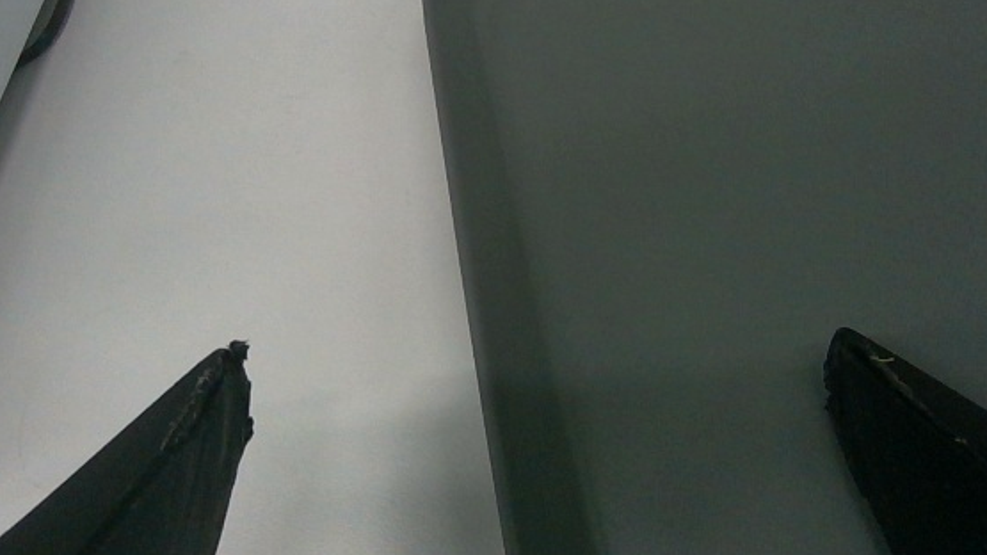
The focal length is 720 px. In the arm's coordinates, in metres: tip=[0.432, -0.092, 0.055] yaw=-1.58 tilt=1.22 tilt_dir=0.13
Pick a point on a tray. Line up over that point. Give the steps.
Tray: pixel (722, 32)
Spot straight below the gripper: (566, 417)
Gap right in the picture ≈ 0.042 m
Gap up in the picture ≈ 0.075 m
Picture right, in the arm's axes = (cos(yaw), sin(yaw)) = (cos(-1.58), sin(-1.58)) = (-0.009, -1.000)
Picture up, in the arm's axes = (-sin(yaw), cos(yaw)) = (1.000, -0.009)
Move = gap right * picture right + gap up * picture up = 0.042 * (-0.009, -1.000) + 0.075 * (1.000, -0.009) = (0.075, -0.043) m
Target = tip + move = (0.432, -0.092) + (0.075, -0.043) = (0.507, -0.135) m
Distance to move = sqrt(0.075^2 + (-0.043)^2) = 0.086 m
Lined up already (within 0.02 m)? 0.086 >= 0.02, so no
